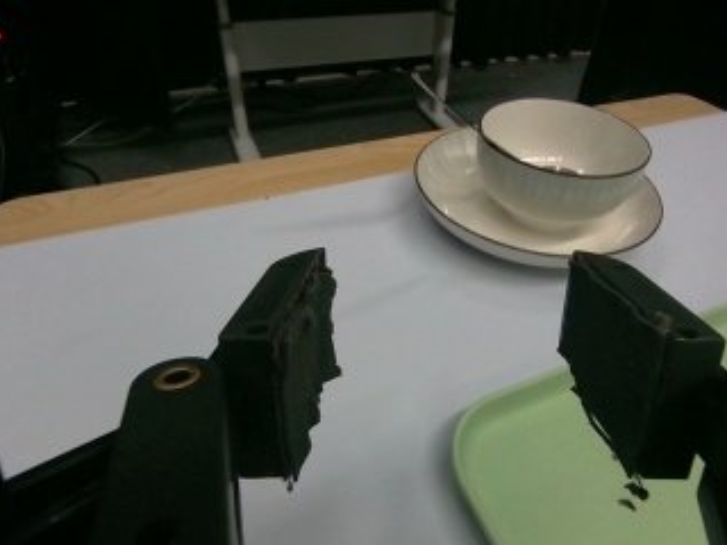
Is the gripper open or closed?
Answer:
The gripper is open, with its two jaws spread apart.
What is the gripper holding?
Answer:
The gripper isn't holding anything.
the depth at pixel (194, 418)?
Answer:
0.063m
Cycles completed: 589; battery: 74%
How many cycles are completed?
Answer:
589 cycles have been completed.
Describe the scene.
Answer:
A dark two-jawed gripper with worn, ragged pads reaches over a white table surface with a wooden edge. A pale bowl with a dark rim sits on a matching saucer, and part of a light green tray is visible at the lower right. Behind the table are a dark floor, some cables and a light-coloured metal frame.
